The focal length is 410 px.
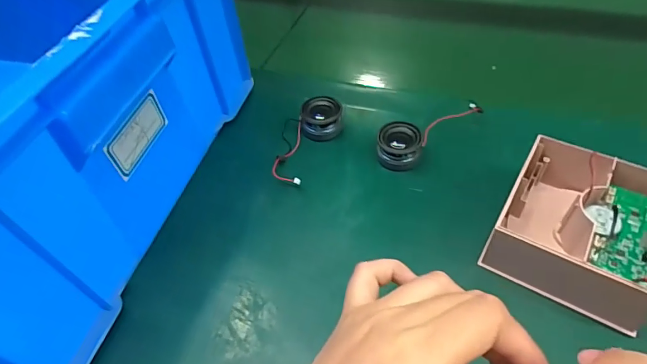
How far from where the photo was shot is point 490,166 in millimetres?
363

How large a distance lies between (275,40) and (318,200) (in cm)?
53.2

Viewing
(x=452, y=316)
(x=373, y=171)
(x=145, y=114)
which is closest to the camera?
(x=452, y=316)

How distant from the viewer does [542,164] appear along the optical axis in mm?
324

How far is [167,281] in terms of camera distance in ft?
1.043

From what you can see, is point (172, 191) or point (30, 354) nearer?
point (30, 354)

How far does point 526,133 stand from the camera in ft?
1.560

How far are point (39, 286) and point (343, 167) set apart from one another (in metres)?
0.236

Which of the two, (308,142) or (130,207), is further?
(308,142)

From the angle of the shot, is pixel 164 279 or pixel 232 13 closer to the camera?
pixel 164 279

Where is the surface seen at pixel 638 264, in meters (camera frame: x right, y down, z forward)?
(0.198, 0.052, 0.261)

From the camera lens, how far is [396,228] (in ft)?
1.072

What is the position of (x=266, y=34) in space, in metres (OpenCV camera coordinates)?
(-0.107, -0.275, 0.773)

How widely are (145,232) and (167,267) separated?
3.4 cm

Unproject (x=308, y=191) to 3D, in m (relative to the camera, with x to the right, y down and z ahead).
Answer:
(-0.013, 0.008, 0.356)

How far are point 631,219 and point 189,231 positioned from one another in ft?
1.072

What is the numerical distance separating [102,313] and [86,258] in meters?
0.042

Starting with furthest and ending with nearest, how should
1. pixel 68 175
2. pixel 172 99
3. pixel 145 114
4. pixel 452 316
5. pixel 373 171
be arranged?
pixel 373 171, pixel 172 99, pixel 145 114, pixel 68 175, pixel 452 316

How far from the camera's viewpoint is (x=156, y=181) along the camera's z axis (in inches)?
12.96

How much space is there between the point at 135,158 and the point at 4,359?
142 millimetres

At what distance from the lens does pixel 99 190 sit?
27.6 cm

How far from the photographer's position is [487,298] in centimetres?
16.5

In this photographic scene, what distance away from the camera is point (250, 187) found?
1.210 feet
